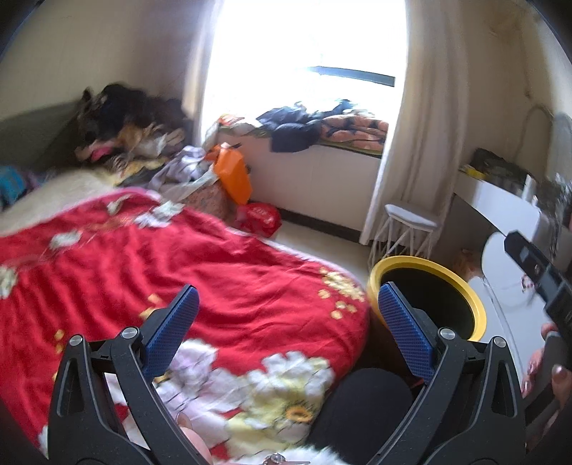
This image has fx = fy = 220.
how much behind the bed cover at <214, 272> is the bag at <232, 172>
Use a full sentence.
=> Depth-wise, the bag at <232, 172> exceeds the bed cover at <214, 272> by 1.108 meters.
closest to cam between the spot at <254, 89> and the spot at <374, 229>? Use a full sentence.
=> Of the spot at <374, 229> and the spot at <254, 89>, the one nearer the lens is the spot at <374, 229>.
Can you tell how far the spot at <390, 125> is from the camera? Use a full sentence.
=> The spot at <390, 125> appears at a camera distance of 1.033 meters.
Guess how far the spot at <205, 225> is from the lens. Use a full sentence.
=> The range from the camera to the spot at <205, 225> is 0.470 meters.
